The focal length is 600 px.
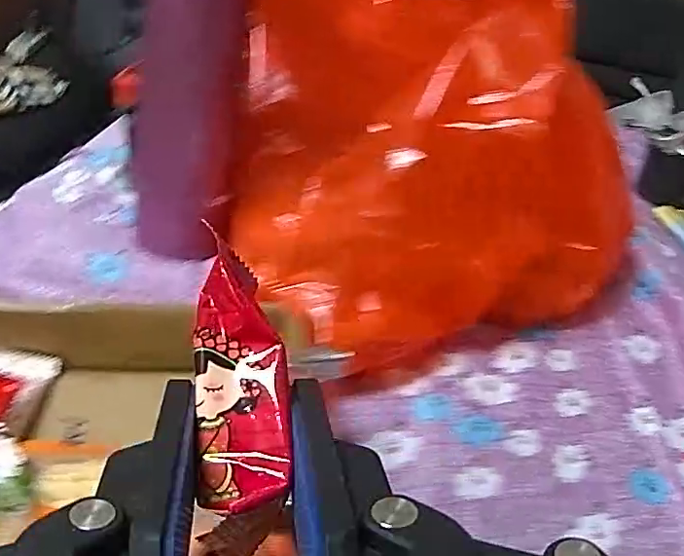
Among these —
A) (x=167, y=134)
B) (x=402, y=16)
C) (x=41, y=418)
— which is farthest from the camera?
(x=167, y=134)

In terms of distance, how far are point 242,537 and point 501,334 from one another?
0.24 m

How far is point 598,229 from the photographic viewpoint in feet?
1.06

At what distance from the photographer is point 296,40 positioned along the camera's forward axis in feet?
1.10

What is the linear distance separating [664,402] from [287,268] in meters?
0.22

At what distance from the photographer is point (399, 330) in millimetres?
288

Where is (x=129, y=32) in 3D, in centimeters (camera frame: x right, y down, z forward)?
(-52.3, -62.2, 135.4)

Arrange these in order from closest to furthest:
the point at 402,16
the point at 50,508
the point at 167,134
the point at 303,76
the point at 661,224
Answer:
the point at 50,508
the point at 402,16
the point at 167,134
the point at 303,76
the point at 661,224

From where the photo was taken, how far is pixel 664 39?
128.4 centimetres

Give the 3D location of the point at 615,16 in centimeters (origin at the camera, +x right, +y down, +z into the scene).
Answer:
(71.4, -63.1, 129.3)

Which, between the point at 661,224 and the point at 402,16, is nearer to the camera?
the point at 402,16

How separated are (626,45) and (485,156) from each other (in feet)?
4.35

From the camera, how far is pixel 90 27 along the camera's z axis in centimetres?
135.1

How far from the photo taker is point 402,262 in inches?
10.92

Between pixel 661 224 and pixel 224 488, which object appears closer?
pixel 224 488

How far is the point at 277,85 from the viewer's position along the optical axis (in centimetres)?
38.0

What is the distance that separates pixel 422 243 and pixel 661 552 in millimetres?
186

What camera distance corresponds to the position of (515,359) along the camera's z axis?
0.31 meters

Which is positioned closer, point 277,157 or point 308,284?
point 308,284

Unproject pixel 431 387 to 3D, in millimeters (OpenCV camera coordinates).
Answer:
(45, 54, 295)

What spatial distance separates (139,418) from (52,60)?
1414 millimetres

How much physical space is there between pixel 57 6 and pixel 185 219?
1453mm

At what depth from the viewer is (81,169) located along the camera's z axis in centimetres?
42.0
